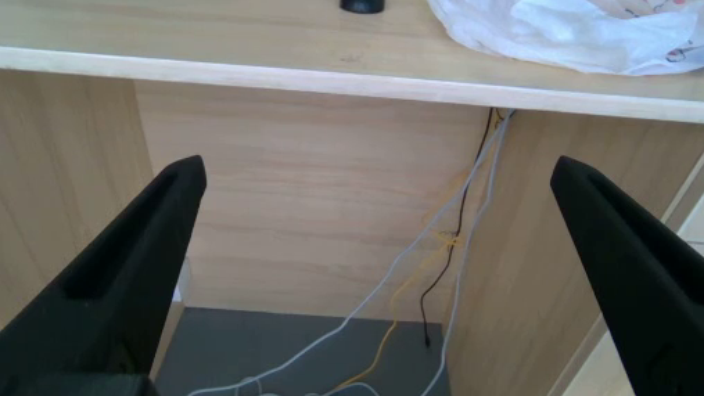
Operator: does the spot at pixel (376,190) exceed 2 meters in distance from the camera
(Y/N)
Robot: N
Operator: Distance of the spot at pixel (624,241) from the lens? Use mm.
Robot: 101 millimeters
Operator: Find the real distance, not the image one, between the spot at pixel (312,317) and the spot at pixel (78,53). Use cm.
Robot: 106.1 centimeters
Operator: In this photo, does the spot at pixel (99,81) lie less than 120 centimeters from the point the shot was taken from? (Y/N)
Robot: Y
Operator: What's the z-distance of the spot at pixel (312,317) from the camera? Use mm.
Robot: 1311 millimeters
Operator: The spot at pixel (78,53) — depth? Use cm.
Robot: 36.1 centimeters
